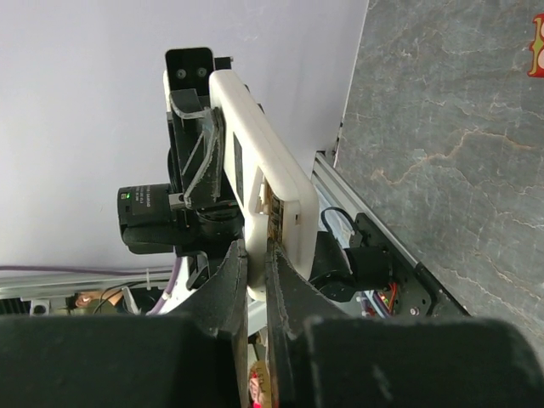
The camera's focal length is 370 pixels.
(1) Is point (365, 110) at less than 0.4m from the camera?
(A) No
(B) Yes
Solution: (A) No
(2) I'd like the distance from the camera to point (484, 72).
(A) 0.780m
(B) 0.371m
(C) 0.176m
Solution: (B) 0.371m
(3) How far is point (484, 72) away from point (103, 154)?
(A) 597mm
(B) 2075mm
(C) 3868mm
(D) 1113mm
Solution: (A) 597mm
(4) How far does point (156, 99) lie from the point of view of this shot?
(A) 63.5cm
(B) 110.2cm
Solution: (A) 63.5cm
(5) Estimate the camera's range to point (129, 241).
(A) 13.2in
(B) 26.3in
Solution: (A) 13.2in
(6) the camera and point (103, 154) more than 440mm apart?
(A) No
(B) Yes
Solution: (B) Yes
